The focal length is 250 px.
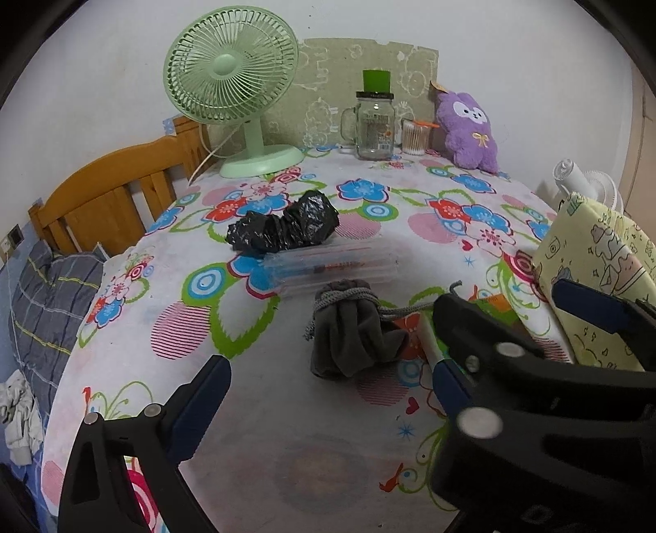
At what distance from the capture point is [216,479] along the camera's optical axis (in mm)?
98

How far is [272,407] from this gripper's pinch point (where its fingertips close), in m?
0.049

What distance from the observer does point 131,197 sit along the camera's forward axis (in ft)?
1.795

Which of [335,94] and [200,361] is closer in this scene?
[200,361]

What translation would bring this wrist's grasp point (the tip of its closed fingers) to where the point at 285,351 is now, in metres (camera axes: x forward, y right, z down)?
(0.029, -0.029, 0.008)

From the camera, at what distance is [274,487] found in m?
0.098

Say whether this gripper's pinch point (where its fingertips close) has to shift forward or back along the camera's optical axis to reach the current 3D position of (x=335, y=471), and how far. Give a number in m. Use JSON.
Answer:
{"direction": "back", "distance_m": 0.026}

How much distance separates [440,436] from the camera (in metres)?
0.114

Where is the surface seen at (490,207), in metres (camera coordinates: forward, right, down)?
(0.306, 0.235, -0.117)

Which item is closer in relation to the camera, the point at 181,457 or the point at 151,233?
the point at 181,457

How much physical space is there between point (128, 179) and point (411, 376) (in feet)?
2.594

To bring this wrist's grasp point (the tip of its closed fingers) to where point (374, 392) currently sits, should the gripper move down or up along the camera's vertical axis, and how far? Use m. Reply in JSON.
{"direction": "down", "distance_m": 0.027}

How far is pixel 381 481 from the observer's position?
0.324 feet

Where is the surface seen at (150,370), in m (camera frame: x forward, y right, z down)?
(0.145, -0.133, 0.062)

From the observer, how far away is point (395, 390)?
137 millimetres

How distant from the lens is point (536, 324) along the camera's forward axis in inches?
6.29

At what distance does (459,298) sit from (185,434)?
11.1cm

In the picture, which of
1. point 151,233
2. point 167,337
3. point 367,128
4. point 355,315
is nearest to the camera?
point 355,315

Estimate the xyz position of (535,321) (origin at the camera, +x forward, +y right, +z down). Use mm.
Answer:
(162, 175, 29)

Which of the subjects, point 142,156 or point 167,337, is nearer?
point 167,337

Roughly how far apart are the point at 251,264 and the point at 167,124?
55.5cm

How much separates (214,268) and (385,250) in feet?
0.517

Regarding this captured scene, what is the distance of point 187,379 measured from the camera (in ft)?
0.467

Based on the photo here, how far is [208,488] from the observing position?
0.093m

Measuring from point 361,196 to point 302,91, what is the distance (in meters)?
0.361

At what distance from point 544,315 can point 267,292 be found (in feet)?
0.808

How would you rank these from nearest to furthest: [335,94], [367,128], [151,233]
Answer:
[151,233] → [367,128] → [335,94]
